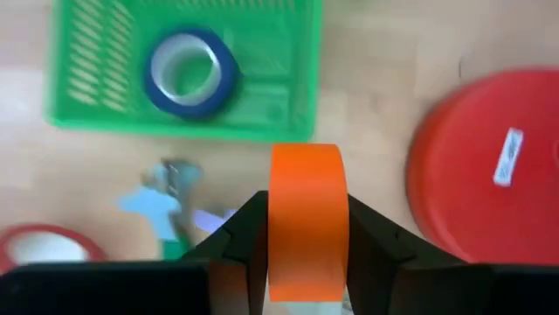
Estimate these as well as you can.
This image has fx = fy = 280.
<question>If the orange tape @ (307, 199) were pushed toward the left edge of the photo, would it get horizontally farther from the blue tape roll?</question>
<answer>No</answer>
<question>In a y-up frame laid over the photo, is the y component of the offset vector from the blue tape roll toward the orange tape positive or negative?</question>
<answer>Negative</answer>
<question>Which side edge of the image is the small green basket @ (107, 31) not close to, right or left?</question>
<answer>Right</answer>
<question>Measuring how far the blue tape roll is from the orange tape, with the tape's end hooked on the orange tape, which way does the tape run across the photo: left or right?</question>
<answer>Left</answer>
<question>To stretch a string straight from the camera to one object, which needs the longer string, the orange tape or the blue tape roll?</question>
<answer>The blue tape roll</answer>
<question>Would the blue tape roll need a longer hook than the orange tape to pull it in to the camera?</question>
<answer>Yes</answer>
